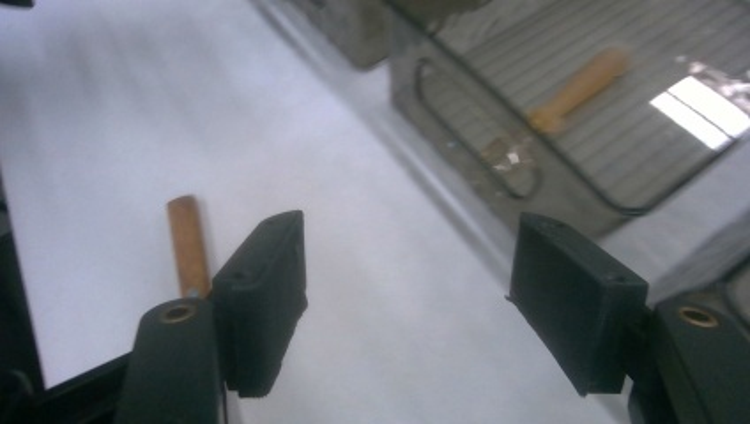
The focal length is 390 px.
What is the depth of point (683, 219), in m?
0.206
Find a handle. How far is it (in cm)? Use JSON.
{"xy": [183, 214], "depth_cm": 21.7}
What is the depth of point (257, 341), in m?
0.069
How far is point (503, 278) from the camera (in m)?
0.200
